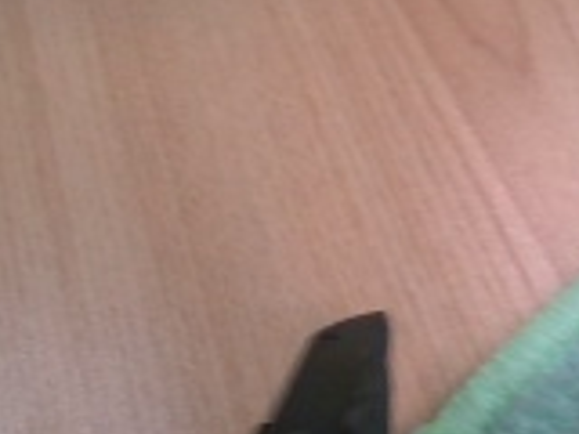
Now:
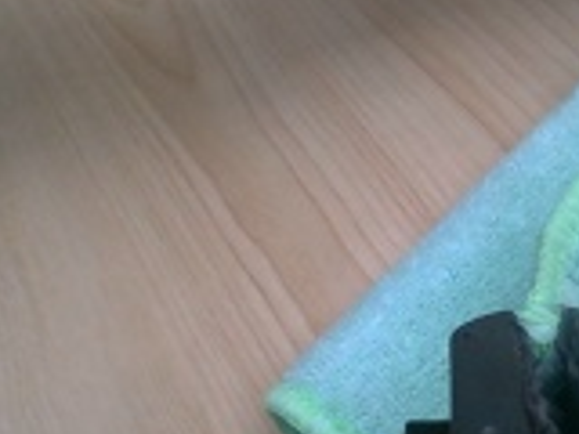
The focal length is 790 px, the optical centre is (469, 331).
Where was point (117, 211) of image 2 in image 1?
[396, 305]
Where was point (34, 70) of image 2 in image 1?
[266, 2]
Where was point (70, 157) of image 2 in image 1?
[321, 181]
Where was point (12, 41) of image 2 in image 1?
out of view
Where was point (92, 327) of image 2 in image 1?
out of view
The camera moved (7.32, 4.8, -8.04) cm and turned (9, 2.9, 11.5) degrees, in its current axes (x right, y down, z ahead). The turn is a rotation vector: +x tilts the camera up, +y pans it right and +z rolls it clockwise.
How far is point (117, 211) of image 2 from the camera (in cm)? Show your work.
Match in image 1: (396, 305)
Lens distortion: small
Corrected for the turn = (396, 305) rotated by (-9, -2.9, -11.5) degrees = (364, 448)
Shift in x = 364 - 117 = 247 px
Pixels from centre = 364 - 469 = -105 px
Depth = (focal length * move right - pixels from centre * move ahead) / shift = (790 * 7.32 - (-105) * (-8.04)) / 247 = (5782.8 - 844.2) / 247 = 4938.6 / 247 = 20.0 cm
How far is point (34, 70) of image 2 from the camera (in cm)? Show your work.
Match in image 1: (266, 2)
Lens distortion: small
Corrected for the turn = (266, 2) rotated by (-9, -2.9, -11.5) degrees = (186, 184)
Shift in x = 186 - 34 = 152 px
Pixels from centre = 186 - 469 = -283 px
Depth = (focal length * move right - pixels from centre * move ahead) / shift = (790 * 7.32 - (-283) * (-8.04)) / 152 = (5782.8 - 2275.32) / 152 = 3507.48 / 152 = 23.1 cm
